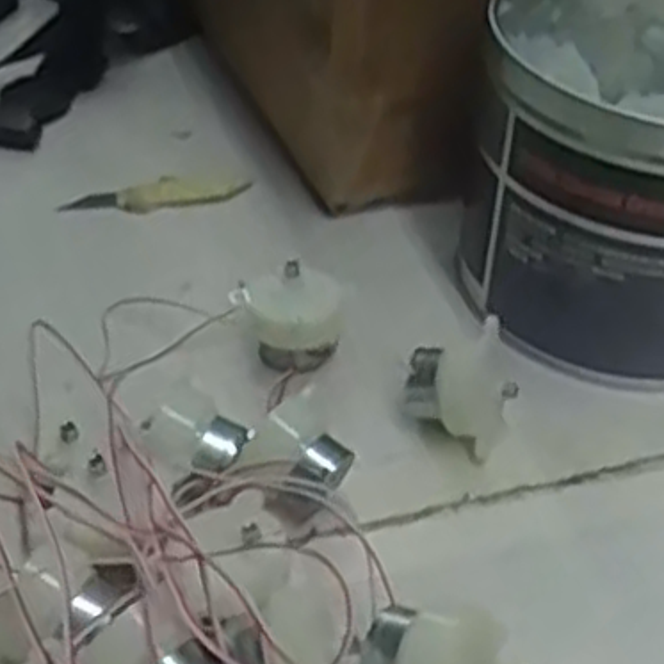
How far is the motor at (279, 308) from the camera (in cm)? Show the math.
Endpoints: (267, 274), (317, 368)
Real size ≈ 3.6 cm
Size in pixels = √((317 - 267)² + (368 - 274)²) = 106 px
Focal length ≈ 1140 px
Depth = focal length · real size / size in pixels = 1140 · 3.6 / 106 = 38.7 cm
